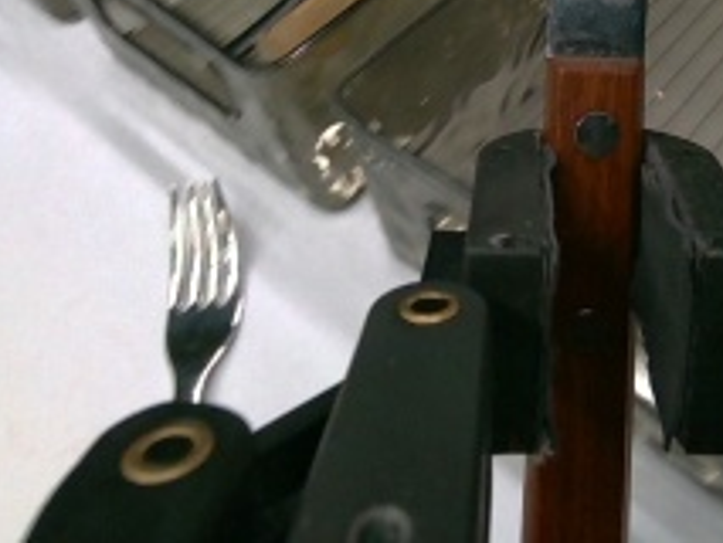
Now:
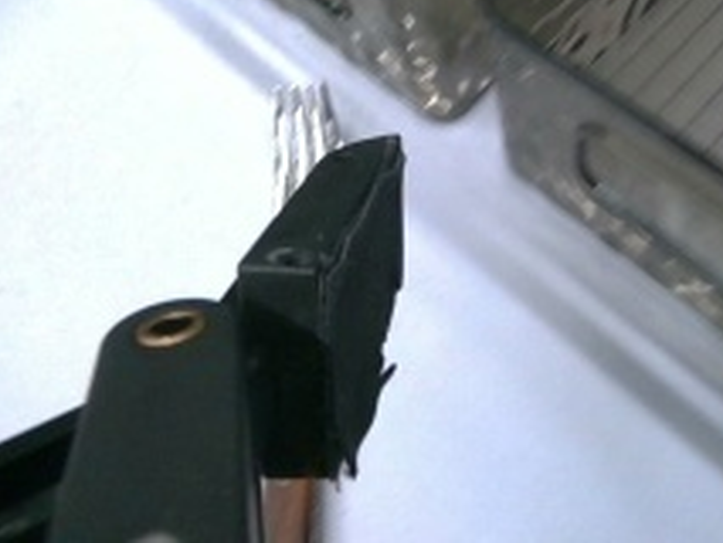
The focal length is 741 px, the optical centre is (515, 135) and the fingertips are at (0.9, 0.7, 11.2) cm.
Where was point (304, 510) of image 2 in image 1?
out of view
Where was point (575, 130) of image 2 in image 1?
[422, 211]
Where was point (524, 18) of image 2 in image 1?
[379, 111]
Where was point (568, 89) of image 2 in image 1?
[410, 174]
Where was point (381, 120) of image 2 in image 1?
[277, 212]
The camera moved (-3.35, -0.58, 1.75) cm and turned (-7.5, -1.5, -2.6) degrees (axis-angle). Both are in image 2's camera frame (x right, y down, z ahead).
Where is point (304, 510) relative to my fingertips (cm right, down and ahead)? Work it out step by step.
In image 1: out of view, so can't triangulate
Depth by eye: about 18.4 cm
Right of the camera = (x - centre x) * depth / focal length = (304 - 515) * 18.4 / 741 = -5.2 cm
Down from the camera = (y - centre y) * depth / focal length = (510 - 135) * 18.4 / 741 = 9.3 cm
From the fingertips = (right, down, depth) - fingertips = (-5.2, 9.3, 18.4) - (0.9, 0.7, 11.2) = (-6.1, 8.6, 7.2) cm
Between the fingers? no
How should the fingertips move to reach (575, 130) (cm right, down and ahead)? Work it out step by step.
In image 1: (422, 211)
Lens distortion: small
Corrected for the turn = (422, 211) rotated by (7.5, 1.5, 2.6) degrees = (441, 110)
Disparity in x = 441 - 575 = -134 px
Pixels from centre = 441 - 515 = -74 px
Depth = (focal length * move right - pixels from centre * move ahead) / disparity = (741 * (-3.35) - (-74) * 1.75) / (-134) = (-2482.35 - (-129.5)) / (-134) = -2352.85 / (-134) = 17.6 cm
Right of the camera = (x - centre x) * depth / focal length = (575 - 515) * 17.6 / 741 = 1.4 cm
Down from the camera = (y - centre y) * depth / focal length = (130 - 135) * 17.6 / 741 = -0.1 cm
From the fingertips = (right, down, depth) - fingertips = (1.4, -0.1, 17.6) - (0.9, 0.7, 11.2) = (0.5, -0.8, 6.4) cm
Between the fingers? no
